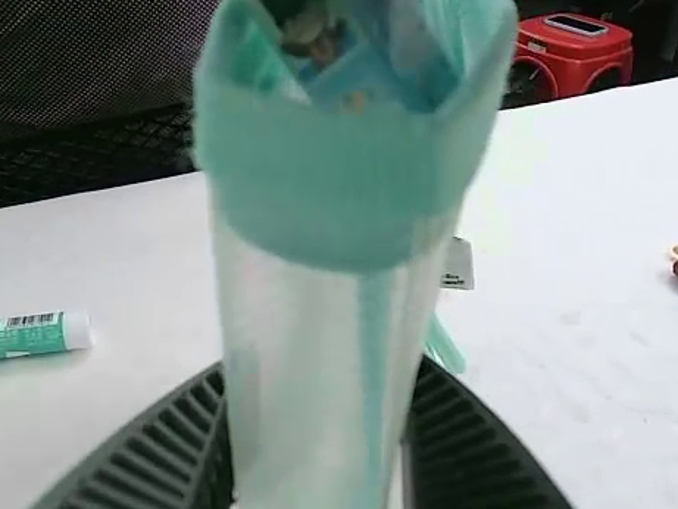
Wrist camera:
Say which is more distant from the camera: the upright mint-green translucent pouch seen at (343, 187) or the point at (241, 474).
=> point at (241, 474)
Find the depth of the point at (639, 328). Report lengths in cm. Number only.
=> 38.8
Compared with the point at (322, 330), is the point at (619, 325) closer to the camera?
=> no
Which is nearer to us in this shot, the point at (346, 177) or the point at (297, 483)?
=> point at (346, 177)
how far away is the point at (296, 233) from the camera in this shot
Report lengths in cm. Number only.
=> 9.9
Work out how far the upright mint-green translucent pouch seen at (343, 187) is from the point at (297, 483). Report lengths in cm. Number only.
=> 5.8
